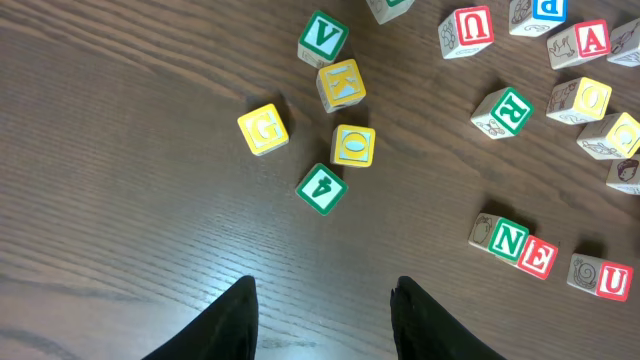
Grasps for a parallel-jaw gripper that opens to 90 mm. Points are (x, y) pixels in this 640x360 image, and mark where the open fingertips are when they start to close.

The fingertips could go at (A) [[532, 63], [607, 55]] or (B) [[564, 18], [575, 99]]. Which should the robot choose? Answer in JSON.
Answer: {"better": "A", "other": "blocked"}

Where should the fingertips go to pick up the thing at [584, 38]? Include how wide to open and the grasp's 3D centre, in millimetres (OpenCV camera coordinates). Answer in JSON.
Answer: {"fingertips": [[565, 24], [576, 73]], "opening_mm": 46, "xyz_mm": [225, -119, 291]}

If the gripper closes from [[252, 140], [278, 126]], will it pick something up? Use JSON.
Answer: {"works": false, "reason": "too_narrow"}

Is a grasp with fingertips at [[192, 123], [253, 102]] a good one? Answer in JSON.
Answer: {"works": false, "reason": "slips"}

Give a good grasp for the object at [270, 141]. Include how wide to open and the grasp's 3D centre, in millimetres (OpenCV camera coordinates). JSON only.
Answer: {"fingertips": [[236, 146], [294, 120]], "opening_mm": 51, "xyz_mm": [-46, -39, 266]}

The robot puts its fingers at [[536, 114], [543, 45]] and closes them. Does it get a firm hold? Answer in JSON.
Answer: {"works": false, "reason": "misses"}

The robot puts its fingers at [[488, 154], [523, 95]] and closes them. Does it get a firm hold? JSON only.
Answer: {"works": true}

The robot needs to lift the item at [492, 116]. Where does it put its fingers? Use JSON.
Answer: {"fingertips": [[482, 79], [504, 152]]}

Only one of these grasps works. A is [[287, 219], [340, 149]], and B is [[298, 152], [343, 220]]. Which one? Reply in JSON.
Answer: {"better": "B", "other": "blocked"}

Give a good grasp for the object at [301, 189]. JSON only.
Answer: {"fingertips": [[295, 166], [343, 209]]}

